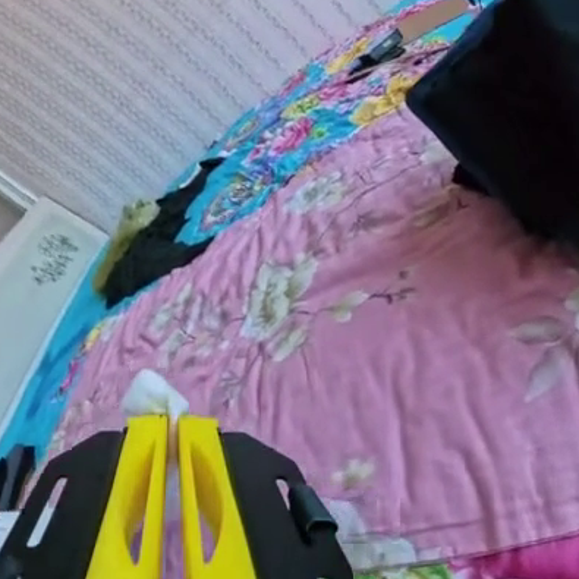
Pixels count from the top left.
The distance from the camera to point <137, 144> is 93 inches.
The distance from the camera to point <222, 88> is 88 inches.
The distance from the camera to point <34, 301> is 77 inches.
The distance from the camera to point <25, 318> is 73 inches.
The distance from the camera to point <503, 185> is 19 inches.
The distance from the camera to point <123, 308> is 55 inches.
